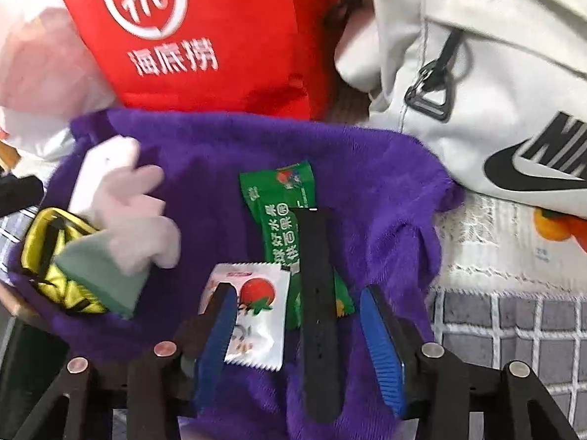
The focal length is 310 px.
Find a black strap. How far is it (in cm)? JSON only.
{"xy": [318, 297], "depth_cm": 17.3}
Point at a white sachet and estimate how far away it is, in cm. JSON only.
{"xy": [257, 312], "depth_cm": 16.6}
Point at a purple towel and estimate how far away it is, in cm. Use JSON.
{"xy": [219, 153], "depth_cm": 25.6}
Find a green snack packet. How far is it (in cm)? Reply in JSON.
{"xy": [278, 213], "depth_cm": 21.4}
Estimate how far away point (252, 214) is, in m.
0.218
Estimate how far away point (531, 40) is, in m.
0.115
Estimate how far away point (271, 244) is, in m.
0.201
